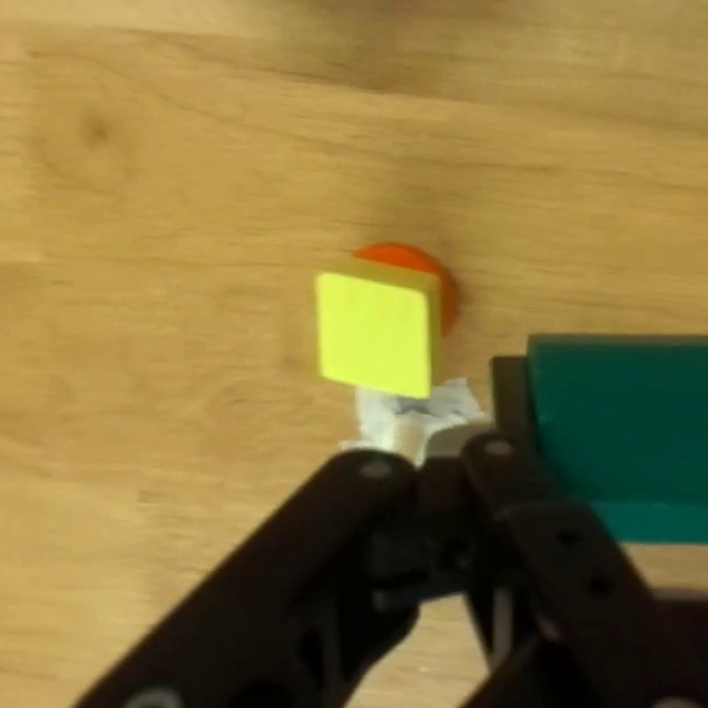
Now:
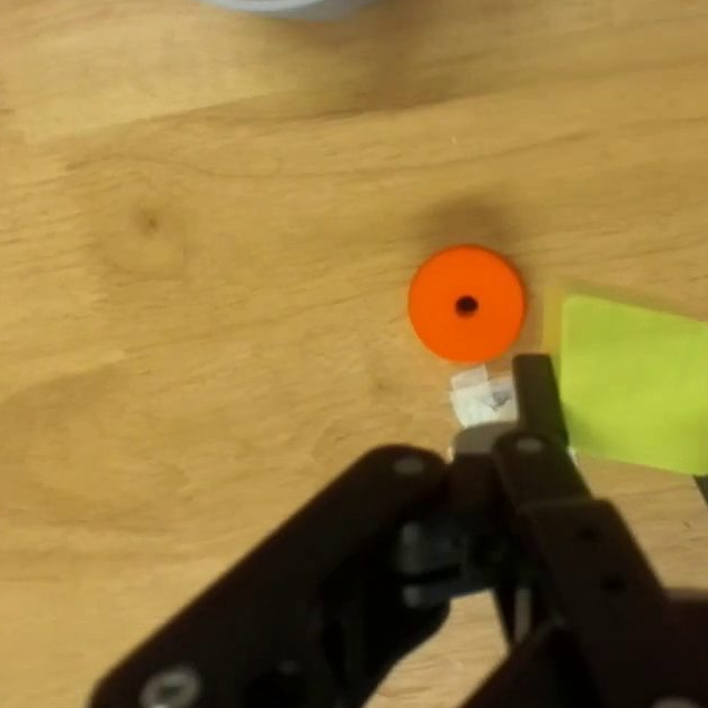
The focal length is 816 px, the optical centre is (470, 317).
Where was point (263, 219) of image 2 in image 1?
[212, 162]
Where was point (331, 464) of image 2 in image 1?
[218, 423]
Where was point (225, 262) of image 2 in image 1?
[164, 194]
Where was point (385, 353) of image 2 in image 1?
[300, 329]
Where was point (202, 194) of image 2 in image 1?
[157, 119]
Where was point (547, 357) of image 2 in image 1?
moved
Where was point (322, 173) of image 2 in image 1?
[283, 132]
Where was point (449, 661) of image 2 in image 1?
hidden
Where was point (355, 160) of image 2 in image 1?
[320, 130]
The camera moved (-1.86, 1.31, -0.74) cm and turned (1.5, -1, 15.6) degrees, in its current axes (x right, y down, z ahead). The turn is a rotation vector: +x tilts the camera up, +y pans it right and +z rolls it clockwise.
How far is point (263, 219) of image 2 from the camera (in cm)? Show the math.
In image 1: (212, 162)
Lens distortion: small
Corrected for the turn = (212, 162) rotated by (-1.5, 1, -15.6) degrees = (199, 257)
Parallax in x = 199 - 263 = -64 px
Pixels from centre = 199 - 470 = -271 px
Depth = (focal length * move right - pixels from centre * move ahead) / parallax = (816 * (-1.86) - (-271) * (-0.74)) / (-64) = (-1517.76 - 200.54) / (-64) = -1718.3 / (-64) = 26.8 cm
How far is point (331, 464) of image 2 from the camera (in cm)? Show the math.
In image 1: (218, 423)
Lens distortion: small
Corrected for the turn = (218, 423) rotated by (-1.5, 1, -15.6) degrees = (273, 506)
Parallax in x = 273 - 331 = -58 px
Pixels from centre = 273 - 470 = -197 px
Depth = (focal length * move right - pixels from centre * move ahead) / parallax = (816 * (-1.86) - (-197) * (-0.74)) / (-58) = (-1517.76 - 145.78) / (-58) = -1663.54 / (-58) = 28.7 cm
